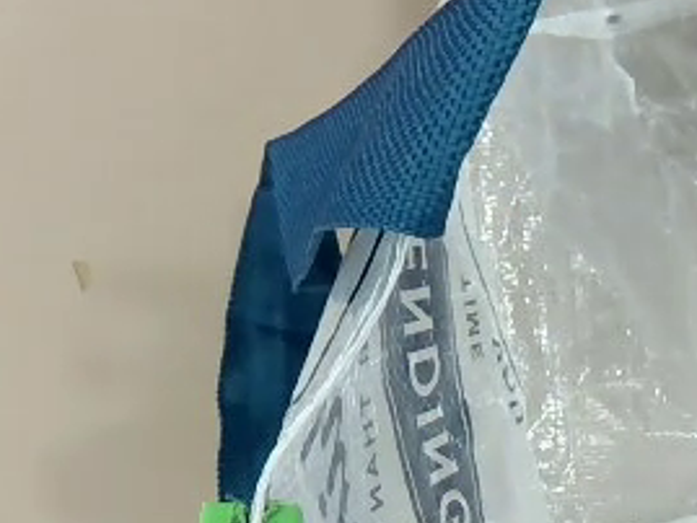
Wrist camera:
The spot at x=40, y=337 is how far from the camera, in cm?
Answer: It's about 39.9 cm away.
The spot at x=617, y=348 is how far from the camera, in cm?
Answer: It's about 36.4 cm away.
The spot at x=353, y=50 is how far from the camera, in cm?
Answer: It's about 40.6 cm away.
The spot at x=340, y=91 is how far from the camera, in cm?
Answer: It's about 40.4 cm away.
